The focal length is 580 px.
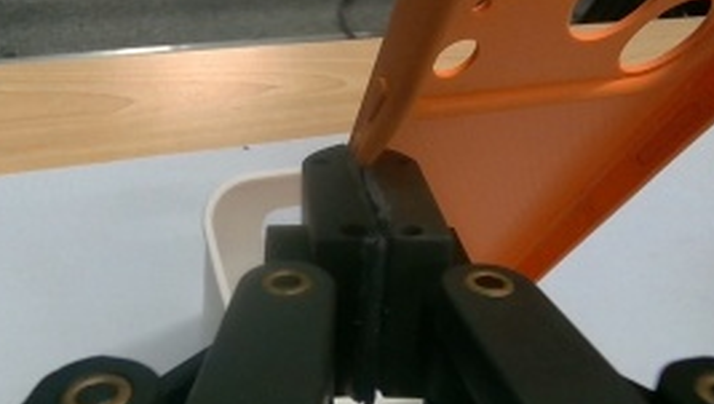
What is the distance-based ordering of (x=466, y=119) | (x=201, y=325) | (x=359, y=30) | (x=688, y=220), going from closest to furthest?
(x=466, y=119)
(x=201, y=325)
(x=688, y=220)
(x=359, y=30)

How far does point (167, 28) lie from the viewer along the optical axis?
1270mm

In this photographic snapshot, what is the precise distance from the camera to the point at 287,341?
0.222 ft

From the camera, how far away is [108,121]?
1.105 ft

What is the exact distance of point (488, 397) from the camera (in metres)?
0.066

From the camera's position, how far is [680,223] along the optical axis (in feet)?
1.279

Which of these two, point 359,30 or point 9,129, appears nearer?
point 9,129

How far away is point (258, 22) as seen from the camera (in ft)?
4.462

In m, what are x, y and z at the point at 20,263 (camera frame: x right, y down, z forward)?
(-0.154, 0.028, 0.253)

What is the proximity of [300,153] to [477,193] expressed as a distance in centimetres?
19.3

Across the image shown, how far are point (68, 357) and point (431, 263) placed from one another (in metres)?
0.208

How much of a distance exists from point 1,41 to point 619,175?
127.9 cm

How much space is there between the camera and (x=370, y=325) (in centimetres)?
9.1

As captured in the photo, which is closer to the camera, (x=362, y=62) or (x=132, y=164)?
(x=132, y=164)

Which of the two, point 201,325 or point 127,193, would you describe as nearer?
point 201,325

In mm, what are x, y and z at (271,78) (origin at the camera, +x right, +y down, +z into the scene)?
(-58, -82, 393)

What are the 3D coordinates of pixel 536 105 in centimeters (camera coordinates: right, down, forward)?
(3.8, -2.0, 12.9)

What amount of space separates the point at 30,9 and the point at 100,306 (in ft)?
3.897

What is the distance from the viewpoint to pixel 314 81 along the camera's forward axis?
402mm

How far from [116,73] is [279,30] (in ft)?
3.460

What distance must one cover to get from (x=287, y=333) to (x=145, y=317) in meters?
0.209

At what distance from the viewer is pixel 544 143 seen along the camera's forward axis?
144 millimetres

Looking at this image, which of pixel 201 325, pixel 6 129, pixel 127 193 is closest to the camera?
pixel 201 325
